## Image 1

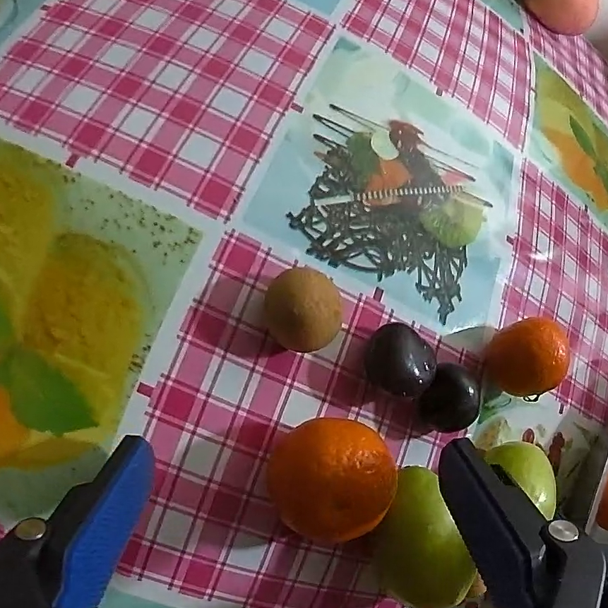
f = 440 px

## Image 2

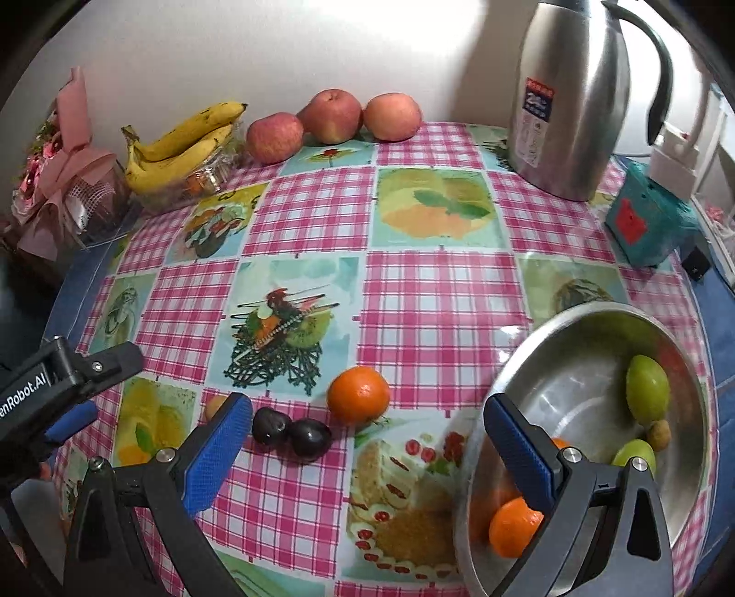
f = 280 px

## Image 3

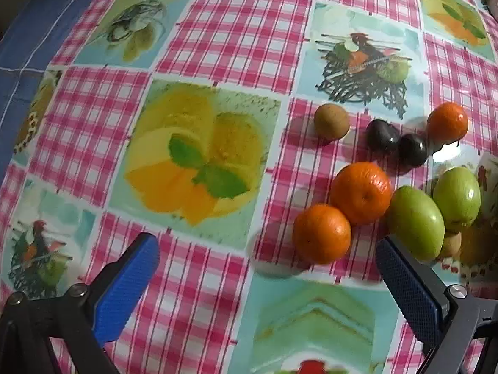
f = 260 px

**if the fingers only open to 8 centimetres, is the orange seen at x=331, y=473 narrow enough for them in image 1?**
Yes.

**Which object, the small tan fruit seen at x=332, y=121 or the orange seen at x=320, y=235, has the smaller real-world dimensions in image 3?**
The small tan fruit.

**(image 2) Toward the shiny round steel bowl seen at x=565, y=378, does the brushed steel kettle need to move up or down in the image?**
Down.

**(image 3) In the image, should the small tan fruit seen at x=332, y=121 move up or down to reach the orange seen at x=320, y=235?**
Down.

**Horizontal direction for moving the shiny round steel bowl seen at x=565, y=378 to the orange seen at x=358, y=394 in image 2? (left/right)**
Left.

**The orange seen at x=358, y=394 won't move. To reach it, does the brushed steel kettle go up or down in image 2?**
Down.

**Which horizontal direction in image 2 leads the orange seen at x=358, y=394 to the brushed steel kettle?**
Right.

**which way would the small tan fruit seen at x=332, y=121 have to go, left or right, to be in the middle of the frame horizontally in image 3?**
Left.

